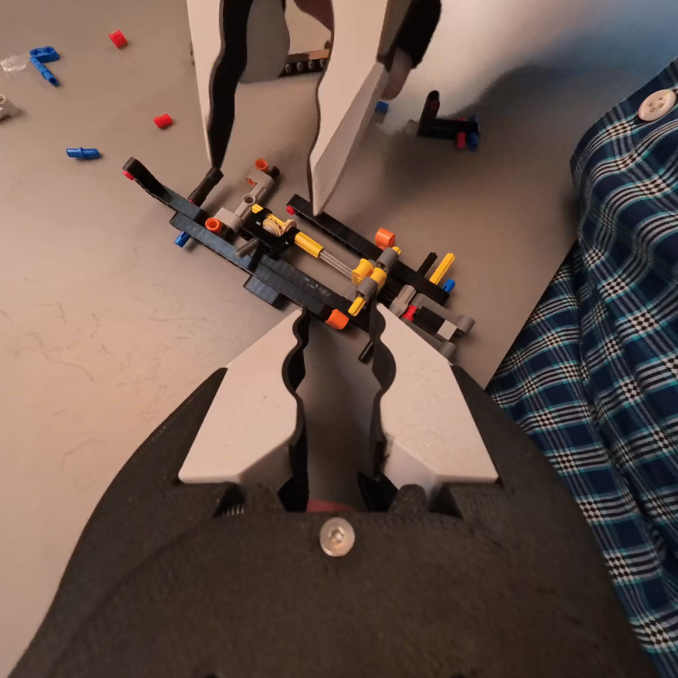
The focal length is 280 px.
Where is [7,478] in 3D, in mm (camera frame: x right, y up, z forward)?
(-154, -65, 132)

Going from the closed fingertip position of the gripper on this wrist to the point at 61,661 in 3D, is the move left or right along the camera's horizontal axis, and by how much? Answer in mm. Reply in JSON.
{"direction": "left", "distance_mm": 36}

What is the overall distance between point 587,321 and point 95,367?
258 millimetres

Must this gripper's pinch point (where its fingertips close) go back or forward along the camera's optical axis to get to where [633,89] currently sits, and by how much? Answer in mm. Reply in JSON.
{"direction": "forward", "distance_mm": 52}

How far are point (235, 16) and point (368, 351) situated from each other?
15.8cm

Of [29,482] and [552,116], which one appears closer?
[29,482]

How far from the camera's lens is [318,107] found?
120mm

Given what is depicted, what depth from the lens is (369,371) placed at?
5.92 inches

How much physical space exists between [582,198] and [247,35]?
0.599ft

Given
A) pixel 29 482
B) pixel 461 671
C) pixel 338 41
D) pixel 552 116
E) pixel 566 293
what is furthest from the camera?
pixel 552 116

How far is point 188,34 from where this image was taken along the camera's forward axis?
0.204 meters

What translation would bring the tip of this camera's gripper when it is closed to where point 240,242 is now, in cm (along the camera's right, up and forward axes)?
(-5.7, 4.0, 1.2)

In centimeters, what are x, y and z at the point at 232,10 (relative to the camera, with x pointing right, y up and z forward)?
(-4.5, 13.7, 11.9)

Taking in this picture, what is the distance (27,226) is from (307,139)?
173mm

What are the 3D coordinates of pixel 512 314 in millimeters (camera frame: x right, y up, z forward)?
(98, 14, 161)

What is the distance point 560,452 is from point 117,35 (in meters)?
0.370

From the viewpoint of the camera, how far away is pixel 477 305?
0.161 m

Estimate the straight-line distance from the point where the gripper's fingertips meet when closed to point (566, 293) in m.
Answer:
0.136

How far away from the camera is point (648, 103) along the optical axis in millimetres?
122

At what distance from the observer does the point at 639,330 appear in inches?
4.60

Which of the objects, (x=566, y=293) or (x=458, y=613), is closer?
(x=458, y=613)

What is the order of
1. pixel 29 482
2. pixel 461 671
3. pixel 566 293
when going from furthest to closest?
pixel 566 293, pixel 29 482, pixel 461 671

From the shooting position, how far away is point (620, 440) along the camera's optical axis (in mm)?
129

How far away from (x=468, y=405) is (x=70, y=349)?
7.44 inches

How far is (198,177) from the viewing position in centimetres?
17.6

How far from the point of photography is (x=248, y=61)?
142 millimetres
